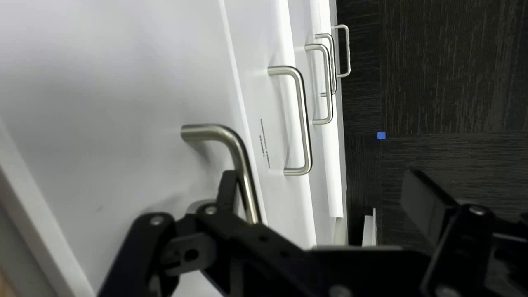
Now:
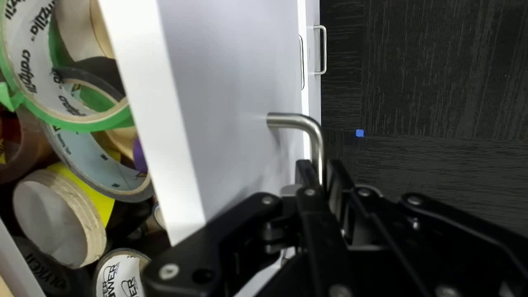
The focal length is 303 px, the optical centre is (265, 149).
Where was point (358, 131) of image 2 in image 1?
[379, 133]
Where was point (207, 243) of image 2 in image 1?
on the gripper
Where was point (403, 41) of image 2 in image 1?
[423, 36]
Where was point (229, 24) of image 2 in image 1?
out of view
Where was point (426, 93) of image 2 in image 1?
[450, 88]
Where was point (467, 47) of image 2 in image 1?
[491, 37]
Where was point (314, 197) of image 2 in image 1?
on the gripper
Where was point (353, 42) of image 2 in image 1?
[369, 41]
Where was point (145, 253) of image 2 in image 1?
out of view
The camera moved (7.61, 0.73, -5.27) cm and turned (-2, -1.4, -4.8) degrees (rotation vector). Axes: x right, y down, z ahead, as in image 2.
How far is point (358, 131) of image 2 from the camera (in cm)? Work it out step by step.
In image 1: (379, 133)
Lens distortion: small
With the camera's turn undone = (379, 133) rotated by (2, 1.4, 4.8) degrees = (389, 132)
Disparity in x = 389 − 358 = 31 px
Pixels from centre = 389 − 265 = 124 px
Depth = (focal length × move right − pixels from centre × move ahead) / disparity = (303 × 7.61 − 124 × (-5.27)) / 31 = (2305.83 − (-653.48)) / 31 = 2959.31 / 31 = 95.5 cm
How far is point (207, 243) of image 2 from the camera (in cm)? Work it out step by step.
In image 1: it moves with the camera, so can't triangulate
Depth by eye ≈ 9.5 cm
